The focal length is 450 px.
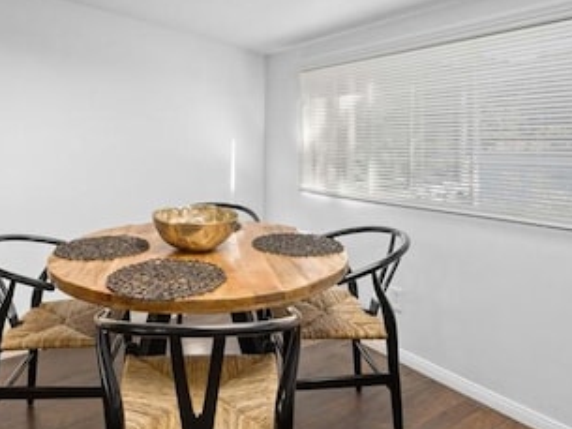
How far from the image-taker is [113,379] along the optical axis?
1.11 meters

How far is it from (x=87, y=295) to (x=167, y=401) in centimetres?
38

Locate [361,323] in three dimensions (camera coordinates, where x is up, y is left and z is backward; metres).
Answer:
(-0.42, -0.28, -1.90)

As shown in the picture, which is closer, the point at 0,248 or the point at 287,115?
the point at 0,248

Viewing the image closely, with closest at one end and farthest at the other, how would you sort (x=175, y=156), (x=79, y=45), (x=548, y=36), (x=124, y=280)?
(x=124, y=280), (x=548, y=36), (x=79, y=45), (x=175, y=156)

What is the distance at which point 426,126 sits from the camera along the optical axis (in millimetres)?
2590

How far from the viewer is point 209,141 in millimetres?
3296

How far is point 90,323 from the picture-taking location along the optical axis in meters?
1.75

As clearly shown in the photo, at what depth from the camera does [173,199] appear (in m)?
3.13

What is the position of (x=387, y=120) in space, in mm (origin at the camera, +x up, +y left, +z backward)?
(573, -578, -2793)

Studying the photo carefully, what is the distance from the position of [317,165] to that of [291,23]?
99 centimetres

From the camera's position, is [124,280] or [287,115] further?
[287,115]

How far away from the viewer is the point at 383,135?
2815mm

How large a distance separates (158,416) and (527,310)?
1728 mm

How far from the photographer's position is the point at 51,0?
240 cm

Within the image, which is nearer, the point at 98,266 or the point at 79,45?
the point at 98,266

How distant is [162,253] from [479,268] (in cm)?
157

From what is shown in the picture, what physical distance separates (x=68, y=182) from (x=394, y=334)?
2.02 metres

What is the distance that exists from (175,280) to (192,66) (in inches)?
86.8

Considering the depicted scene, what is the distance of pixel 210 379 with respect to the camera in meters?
1.15

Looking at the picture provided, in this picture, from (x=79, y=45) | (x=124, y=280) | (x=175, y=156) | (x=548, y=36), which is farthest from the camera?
(x=175, y=156)

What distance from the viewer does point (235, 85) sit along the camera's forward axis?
3408mm

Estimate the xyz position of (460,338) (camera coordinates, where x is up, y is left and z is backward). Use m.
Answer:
(-0.61, -0.84, -2.49)
